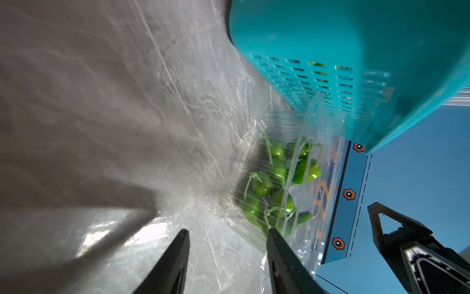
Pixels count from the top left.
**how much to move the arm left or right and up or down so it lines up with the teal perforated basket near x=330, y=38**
44 mm right, then 94 mm up

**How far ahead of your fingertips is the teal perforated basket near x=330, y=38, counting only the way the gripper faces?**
21 mm

